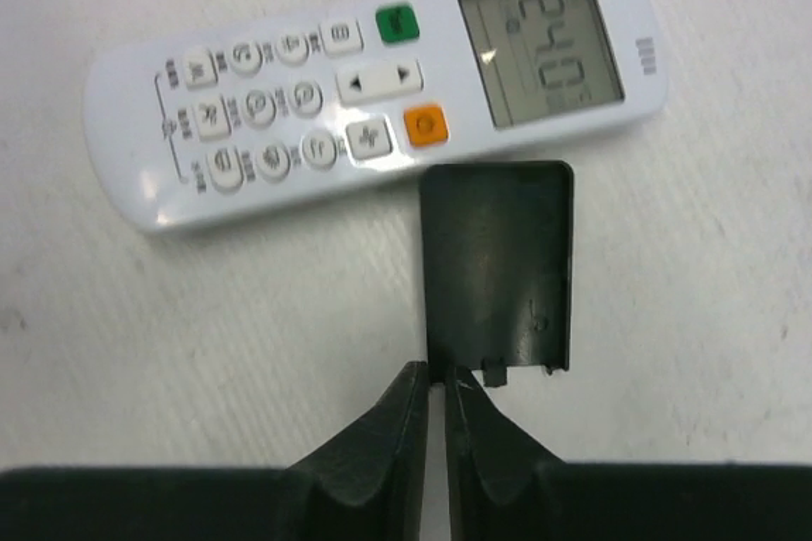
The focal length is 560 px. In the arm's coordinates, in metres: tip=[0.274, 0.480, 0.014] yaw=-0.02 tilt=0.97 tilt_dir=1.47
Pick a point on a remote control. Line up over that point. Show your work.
Remote control: pixel (309, 105)
Going straight down, the gripper lands at: (435, 378)
Offset right in the picture ≈ -0.031 m
Offset up in the picture ≈ 0.064 m
Picture right, in the arm's axes = (cos(yaw), sin(yaw)) = (cos(-0.02), sin(-0.02)) = (1.000, -0.020)
Picture up, in the arm's axes = (-sin(yaw), cos(yaw)) = (0.020, 1.000)
Move = offset right · picture right + offset up · picture up = -0.031 · (1.000, -0.020) + 0.064 · (0.020, 1.000) = (-0.030, 0.065) m
New position = tip + move = (0.274, 0.480) + (-0.030, 0.065) = (0.244, 0.545) m
Length of the move = √((-0.030)² + 0.065²) = 0.072 m
Lined up to begin with (within 0.02 m)? 0.072 ≥ 0.02, so no
